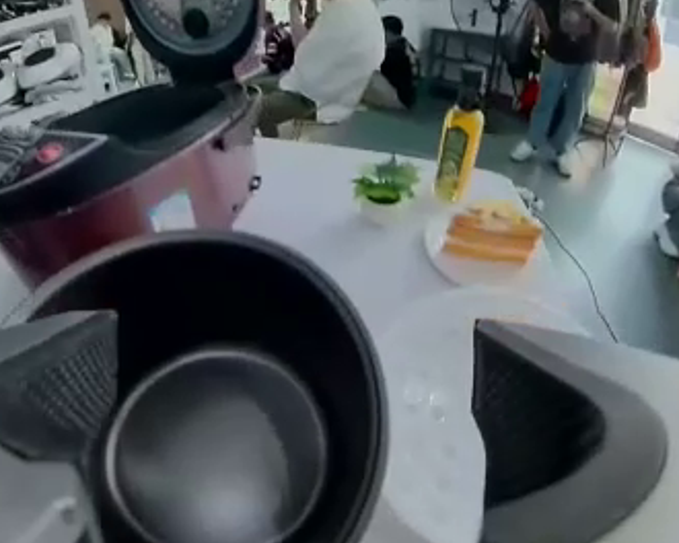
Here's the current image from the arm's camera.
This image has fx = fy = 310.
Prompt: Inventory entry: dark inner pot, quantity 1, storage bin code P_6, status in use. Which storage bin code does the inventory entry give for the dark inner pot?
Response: The storage bin code given for the dark inner pot is P_6.

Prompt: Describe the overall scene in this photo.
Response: A gripper is over a white table, with a dark round pot between its jaws and a dark red cooker with its lid open nearby. A small green plant, a yellow bottle and a slice of cake are also on the table. Several people and some shelves are in the room behind it.

Prompt: Looking at this photo, is pixel (476, 237) or pixel (554, 225) farther from where the picture was taken?
Response: Pixel (554, 225) is the farther one.

Prompt: Determine the distance from the white disc located at (431, 447) to pixel (410, 73).
Response: ~282.8cm

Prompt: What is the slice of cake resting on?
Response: The slice of cake is resting on a white plate.

Prompt: How far off is the white disc located at (431, 447) from whoever took this picture?
Response: Estimated at 25.4cm.

Prompt: Find the depth of pixel (410, 73).
Response: Estimated at 233.1cm.

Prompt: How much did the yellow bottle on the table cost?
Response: The photo doesn't show the bottle's price, so I can't tell.

